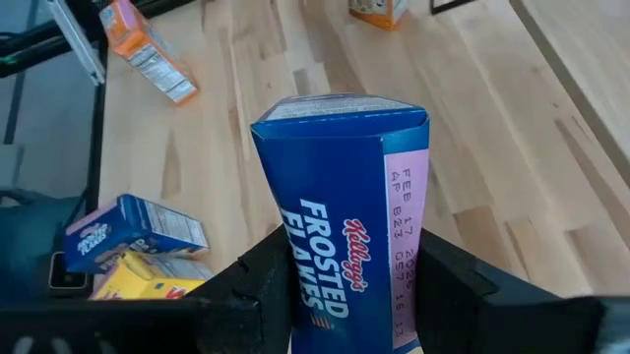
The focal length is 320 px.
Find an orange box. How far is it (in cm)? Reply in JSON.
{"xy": [379, 18], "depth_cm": 42.5}
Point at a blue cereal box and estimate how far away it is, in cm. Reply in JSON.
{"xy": [134, 225], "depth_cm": 28.0}
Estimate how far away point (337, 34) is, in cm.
45.2
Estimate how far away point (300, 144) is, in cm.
7.2
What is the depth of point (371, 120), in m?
0.07
